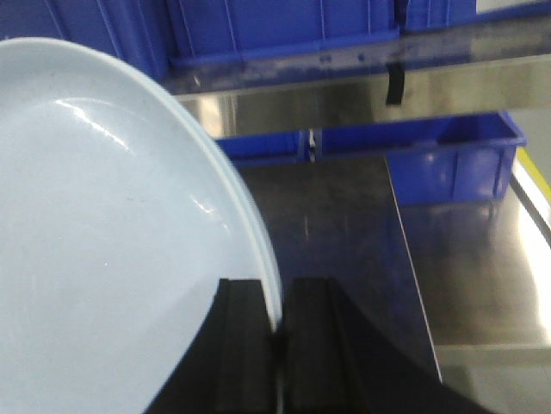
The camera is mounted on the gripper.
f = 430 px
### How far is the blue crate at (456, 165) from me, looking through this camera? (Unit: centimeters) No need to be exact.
Around 102 cm.

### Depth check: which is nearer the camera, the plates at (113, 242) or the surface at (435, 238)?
The plates at (113, 242).

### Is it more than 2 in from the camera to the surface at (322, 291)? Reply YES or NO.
YES.

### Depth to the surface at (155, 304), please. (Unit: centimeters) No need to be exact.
Around 16 cm.

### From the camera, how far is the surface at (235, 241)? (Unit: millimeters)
Around 137 mm.

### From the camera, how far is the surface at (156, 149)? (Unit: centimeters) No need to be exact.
Around 15 cm.

